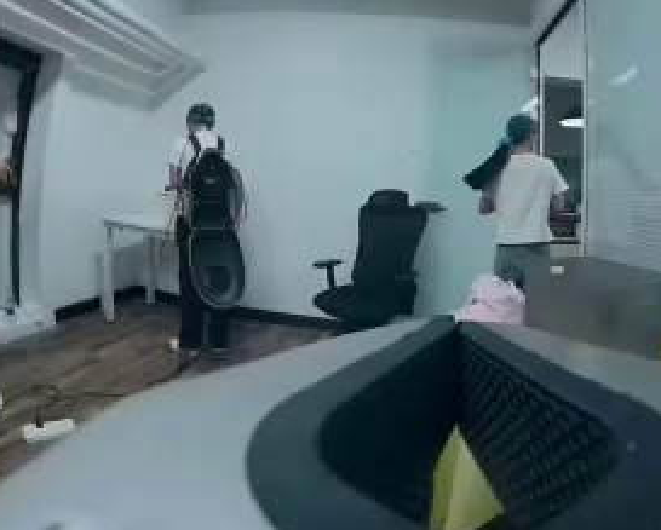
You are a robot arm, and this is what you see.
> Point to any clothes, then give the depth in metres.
column 492, row 301, 1.02 m
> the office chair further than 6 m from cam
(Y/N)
N
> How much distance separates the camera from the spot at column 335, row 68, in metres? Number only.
2.77
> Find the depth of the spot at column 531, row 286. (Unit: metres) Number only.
0.94
